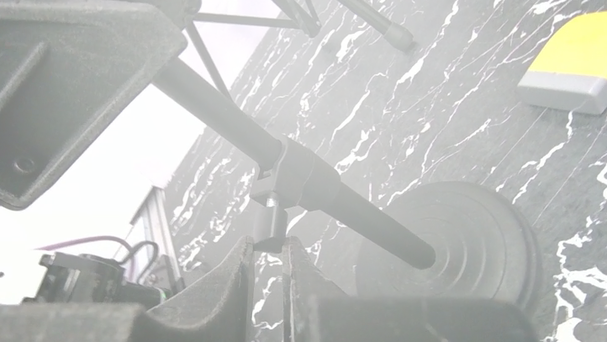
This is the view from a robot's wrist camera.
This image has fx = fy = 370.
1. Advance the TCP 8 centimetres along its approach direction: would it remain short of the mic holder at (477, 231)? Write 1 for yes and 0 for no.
0
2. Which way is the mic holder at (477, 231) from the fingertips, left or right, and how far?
12.3 centimetres right
